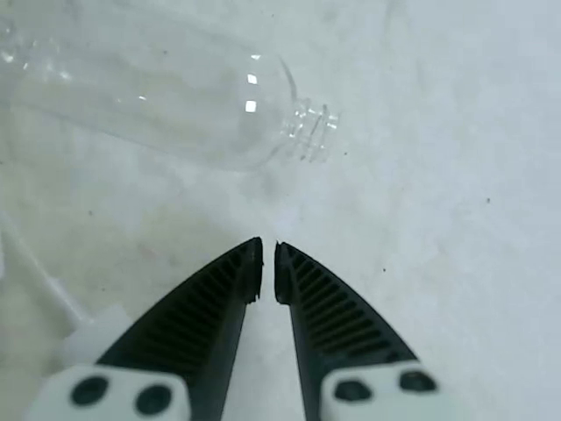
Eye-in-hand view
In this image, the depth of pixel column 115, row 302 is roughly 14.2 centimeters.
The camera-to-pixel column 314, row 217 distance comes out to 15.5 centimeters.
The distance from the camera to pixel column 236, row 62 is 16.2 centimeters.
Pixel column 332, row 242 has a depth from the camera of 15.5 centimeters.
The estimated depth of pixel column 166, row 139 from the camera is 15.3 centimeters.
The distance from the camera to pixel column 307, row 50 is 16.7 centimeters.
